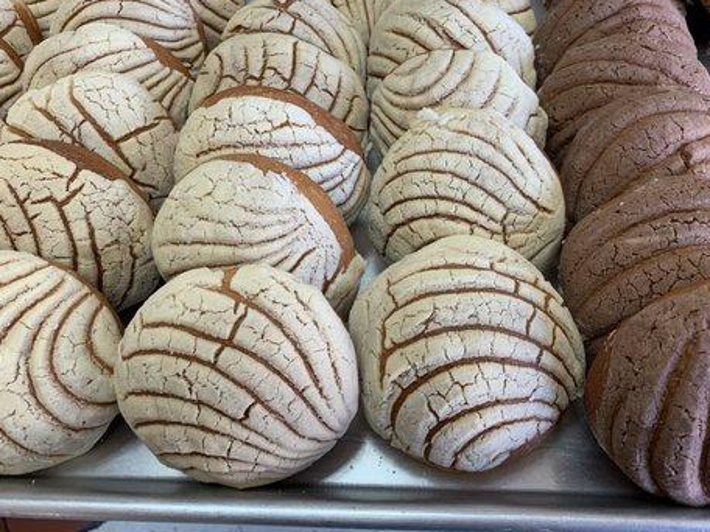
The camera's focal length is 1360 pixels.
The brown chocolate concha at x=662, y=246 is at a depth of 72.0 cm.
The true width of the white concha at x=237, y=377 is 12.1 cm.
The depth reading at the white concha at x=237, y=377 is 67.3 cm.
